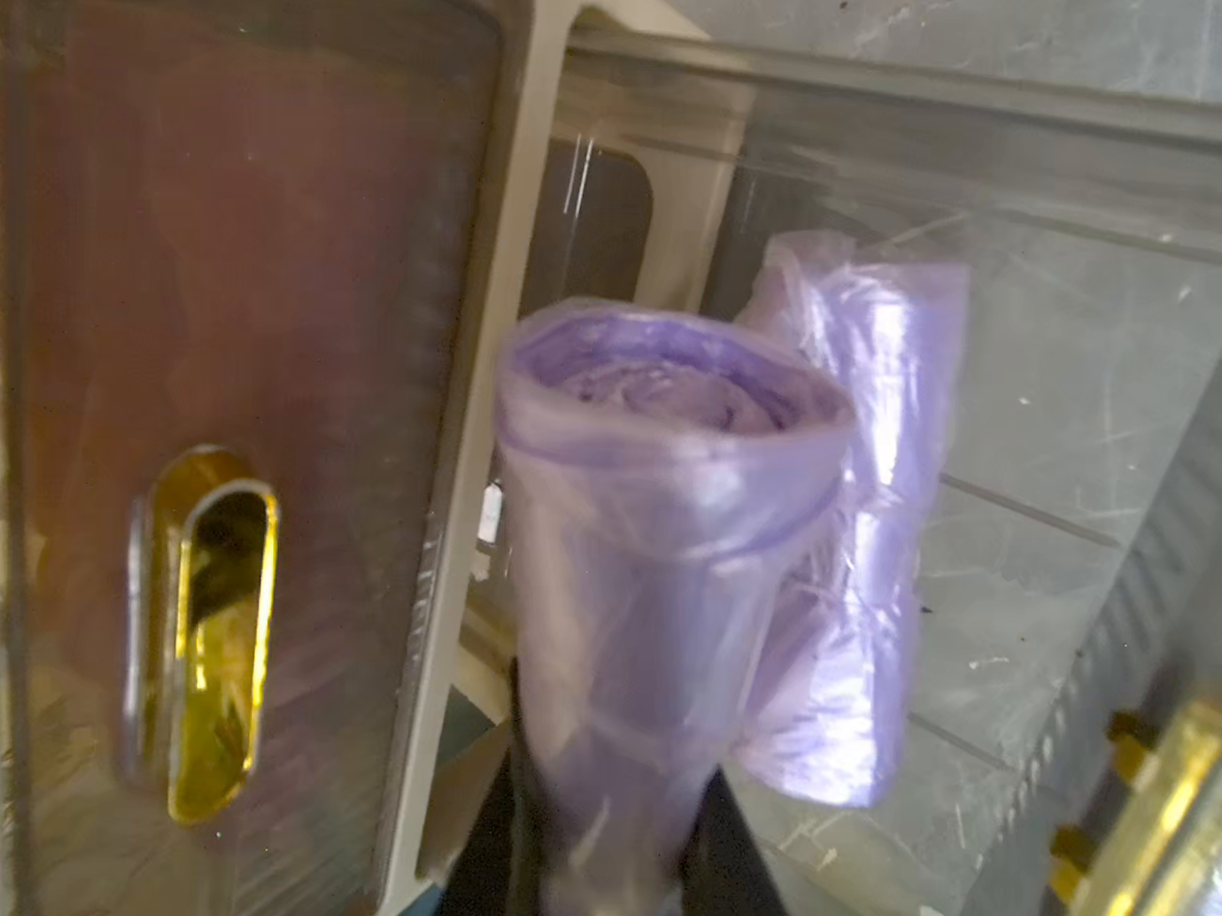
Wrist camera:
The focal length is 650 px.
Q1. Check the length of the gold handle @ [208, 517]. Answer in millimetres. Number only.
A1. 59

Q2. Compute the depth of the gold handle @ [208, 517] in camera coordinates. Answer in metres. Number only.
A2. 0.094

